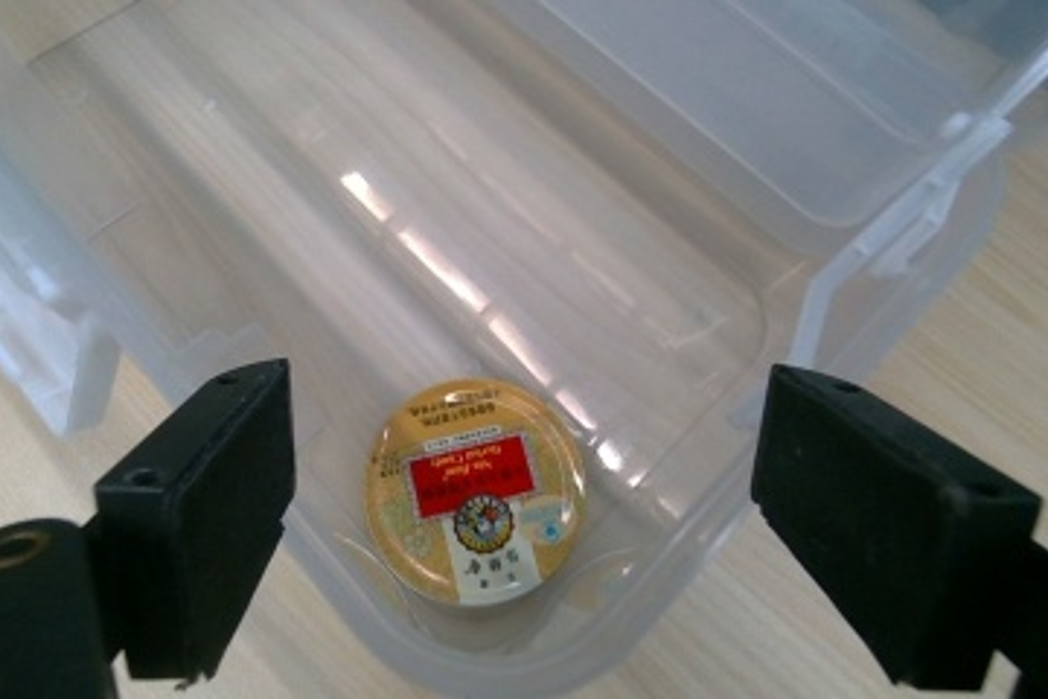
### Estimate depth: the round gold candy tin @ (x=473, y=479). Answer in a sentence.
It's 199 mm away.

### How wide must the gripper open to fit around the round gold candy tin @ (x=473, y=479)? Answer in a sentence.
It measures about 67 mm.

